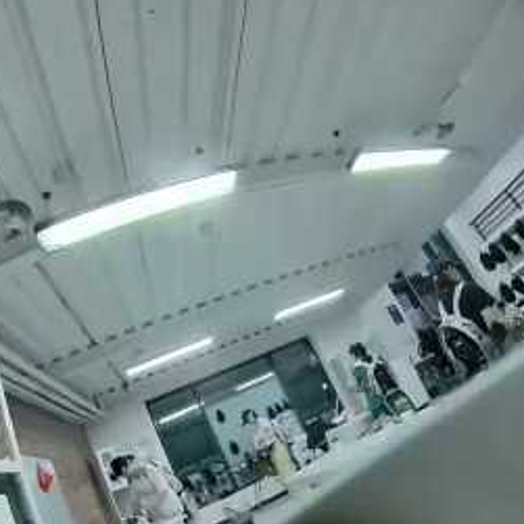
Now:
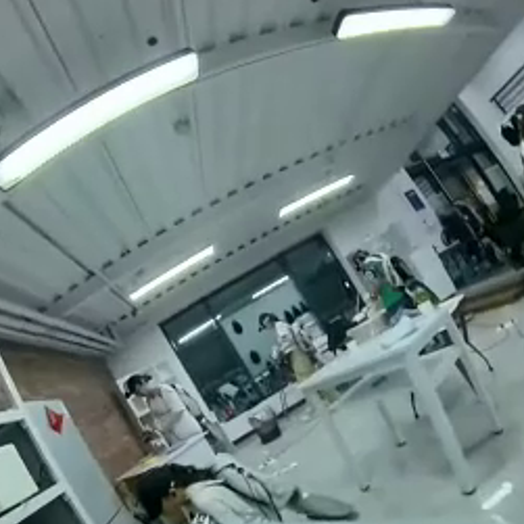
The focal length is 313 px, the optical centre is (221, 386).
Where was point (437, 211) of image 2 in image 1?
[415, 326]
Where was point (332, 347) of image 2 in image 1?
[311, 445]
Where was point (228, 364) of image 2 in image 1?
[207, 451]
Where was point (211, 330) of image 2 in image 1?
[195, 415]
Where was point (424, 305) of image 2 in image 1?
[407, 413]
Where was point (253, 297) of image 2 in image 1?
[238, 389]
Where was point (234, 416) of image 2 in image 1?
[208, 504]
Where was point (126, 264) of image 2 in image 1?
[128, 340]
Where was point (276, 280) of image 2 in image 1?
[262, 376]
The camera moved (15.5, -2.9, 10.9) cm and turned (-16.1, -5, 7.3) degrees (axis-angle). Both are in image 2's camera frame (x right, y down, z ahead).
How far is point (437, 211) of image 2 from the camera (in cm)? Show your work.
In image 1: (415, 326)
Lens distortion: too large to triangulate
Estimated depth ≈ 450.2 cm
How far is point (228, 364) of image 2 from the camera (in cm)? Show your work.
In image 1: (207, 451)
Lens distortion: small
With the camera's turn undone = (207, 451) rotated by (16.1, 5, -7.3) degrees = (237, 362)
Parallax in x = 237 − 228 = 9 px, too small to triangulate
Estimated depth ≈ 466.0 cm
